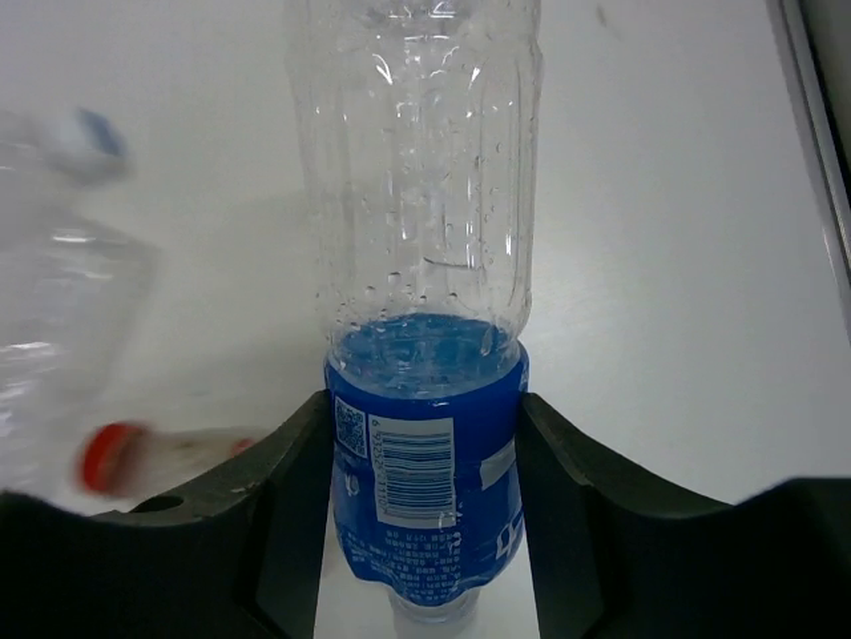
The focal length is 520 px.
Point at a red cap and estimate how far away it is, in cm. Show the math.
Pixel: (101, 465)
Edge pixels: (89, 489), (124, 422)
Size in the image = √((124 − 89)² + (489 − 422)²) = 76 px
Actual size ≈ 3.9 cm
Distance = focal length × actual size / size in the image = 520 × 3.9 / 76 = 26.7 cm
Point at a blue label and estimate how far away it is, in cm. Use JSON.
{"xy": [423, 489], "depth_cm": 12.3}
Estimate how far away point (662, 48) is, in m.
0.325
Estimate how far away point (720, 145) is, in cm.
32.4
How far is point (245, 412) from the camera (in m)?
0.311
